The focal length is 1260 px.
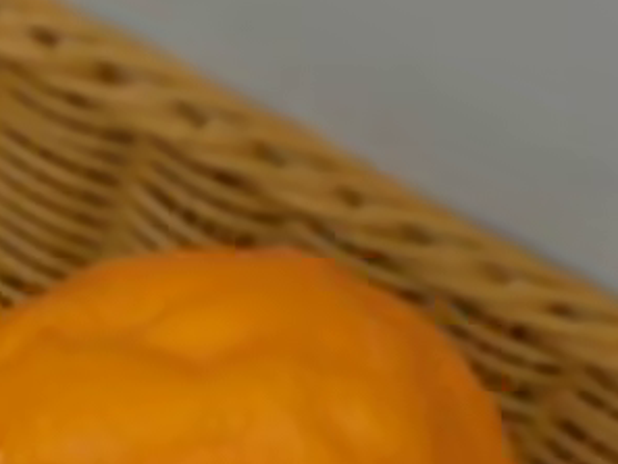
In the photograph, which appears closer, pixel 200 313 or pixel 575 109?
pixel 200 313

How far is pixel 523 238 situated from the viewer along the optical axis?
0.710 ft

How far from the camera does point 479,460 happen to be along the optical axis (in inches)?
4.41

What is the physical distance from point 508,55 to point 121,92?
0.057m

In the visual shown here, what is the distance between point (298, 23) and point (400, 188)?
1.18 inches

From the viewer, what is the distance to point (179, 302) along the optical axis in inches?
4.32

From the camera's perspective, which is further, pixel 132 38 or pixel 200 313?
pixel 132 38

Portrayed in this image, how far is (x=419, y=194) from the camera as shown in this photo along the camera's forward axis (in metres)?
0.204

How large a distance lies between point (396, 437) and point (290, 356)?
11 millimetres

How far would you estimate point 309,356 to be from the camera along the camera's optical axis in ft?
0.345

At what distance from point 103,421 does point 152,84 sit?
0.107 meters

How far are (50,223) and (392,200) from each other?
0.058 metres

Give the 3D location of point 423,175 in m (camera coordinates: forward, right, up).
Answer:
(0.212, 0.019, 0.009)

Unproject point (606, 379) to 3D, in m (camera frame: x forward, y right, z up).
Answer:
(0.203, 0.046, -0.023)

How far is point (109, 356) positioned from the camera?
103 mm

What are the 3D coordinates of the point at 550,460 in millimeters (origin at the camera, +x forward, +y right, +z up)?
(212, 39, -38)

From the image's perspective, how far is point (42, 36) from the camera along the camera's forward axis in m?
0.196

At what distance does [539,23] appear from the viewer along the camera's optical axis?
7.16 inches

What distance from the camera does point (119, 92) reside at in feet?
0.635

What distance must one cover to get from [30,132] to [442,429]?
112 mm
